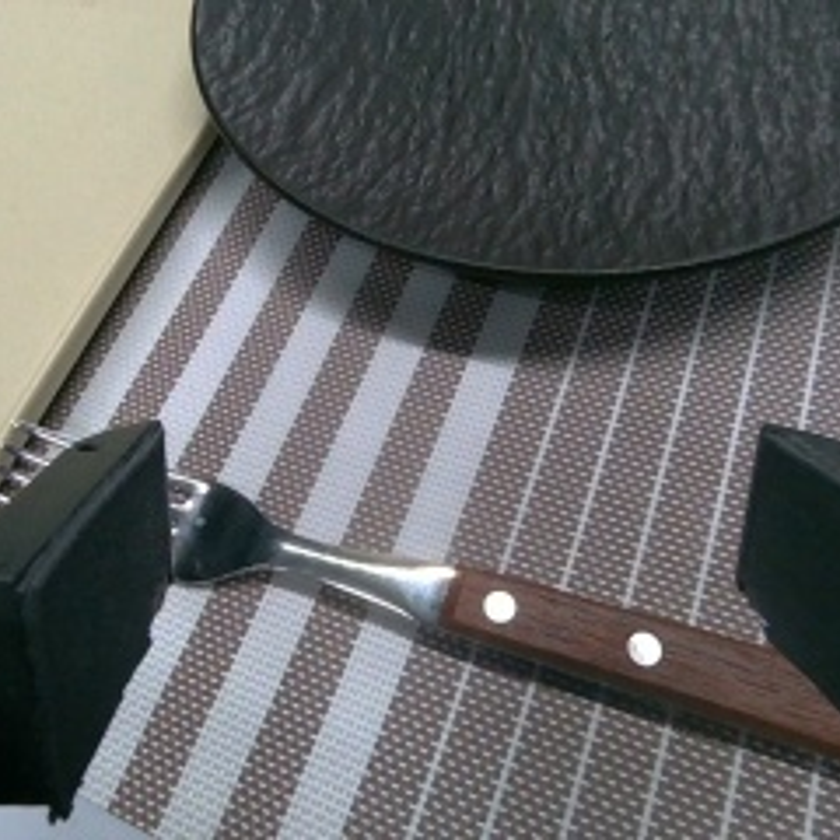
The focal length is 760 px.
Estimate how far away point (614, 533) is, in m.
0.161
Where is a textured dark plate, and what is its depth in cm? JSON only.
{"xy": [530, 138], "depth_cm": 19.6}
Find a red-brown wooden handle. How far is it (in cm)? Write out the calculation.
Pixel: (722, 677)
Edges: (665, 701), (690, 628)
Apparent span = √((690 − 665)² + (701 − 628)²) = 77 px
True span ≈ 1.4 cm
Depth = focal length × true span ÷ apparent span = 760 × 1.4 ÷ 77 = 13.8 cm
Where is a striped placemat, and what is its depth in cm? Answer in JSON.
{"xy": [491, 428], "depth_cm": 17.5}
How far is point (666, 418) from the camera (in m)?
0.171
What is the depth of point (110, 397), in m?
0.192
